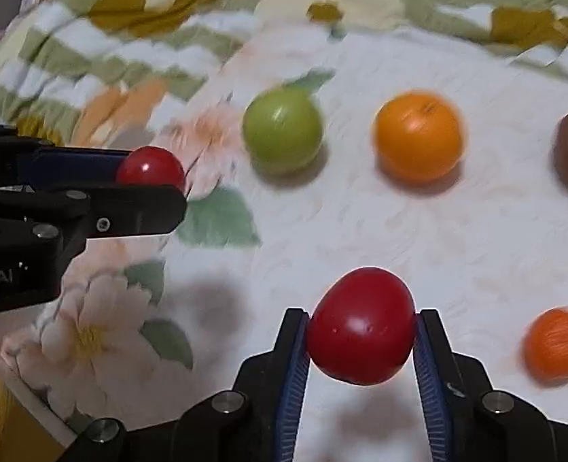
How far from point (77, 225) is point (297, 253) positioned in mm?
154

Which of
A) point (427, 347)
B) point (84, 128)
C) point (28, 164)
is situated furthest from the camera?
point (84, 128)

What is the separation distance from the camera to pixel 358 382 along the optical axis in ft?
0.350

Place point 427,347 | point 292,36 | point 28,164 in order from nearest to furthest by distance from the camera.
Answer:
point 427,347 < point 28,164 < point 292,36

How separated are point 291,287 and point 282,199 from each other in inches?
2.50

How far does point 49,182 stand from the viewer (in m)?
0.150

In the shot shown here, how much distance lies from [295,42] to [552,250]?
291 millimetres

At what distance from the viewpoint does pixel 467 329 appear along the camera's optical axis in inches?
7.89

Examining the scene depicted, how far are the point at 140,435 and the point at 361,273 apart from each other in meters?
0.075

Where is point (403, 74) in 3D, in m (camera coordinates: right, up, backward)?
(0.096, 0.131, -0.320)

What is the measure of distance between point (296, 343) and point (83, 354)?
198 mm

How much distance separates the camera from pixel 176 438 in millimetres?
68

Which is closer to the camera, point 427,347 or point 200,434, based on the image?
point 200,434

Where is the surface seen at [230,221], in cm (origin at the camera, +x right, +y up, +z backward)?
(-3.5, 0.6, -26.9)

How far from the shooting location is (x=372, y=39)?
35.5cm

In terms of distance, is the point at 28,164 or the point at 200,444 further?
the point at 28,164

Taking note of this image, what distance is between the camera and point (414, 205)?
24.9cm

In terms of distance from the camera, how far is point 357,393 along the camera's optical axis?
7.72 inches

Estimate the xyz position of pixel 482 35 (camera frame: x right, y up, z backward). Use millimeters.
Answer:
(333, 343, -609)

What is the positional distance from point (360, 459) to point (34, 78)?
0.947m

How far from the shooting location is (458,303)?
0.686 feet

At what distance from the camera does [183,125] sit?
1.076ft

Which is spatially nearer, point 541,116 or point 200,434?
point 200,434
